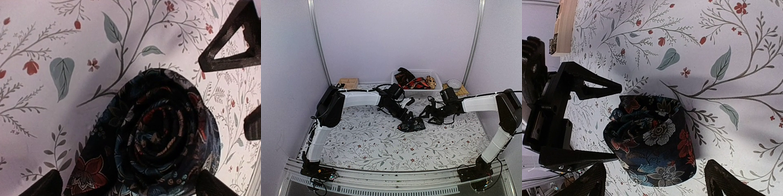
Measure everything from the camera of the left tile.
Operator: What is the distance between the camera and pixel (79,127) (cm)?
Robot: 12.4
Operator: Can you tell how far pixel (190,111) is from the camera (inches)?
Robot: 3.8
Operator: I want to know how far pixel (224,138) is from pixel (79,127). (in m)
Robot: 0.190
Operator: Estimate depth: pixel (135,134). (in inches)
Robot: 4.4
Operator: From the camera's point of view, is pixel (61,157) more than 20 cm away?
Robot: no
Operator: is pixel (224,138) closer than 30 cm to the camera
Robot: yes
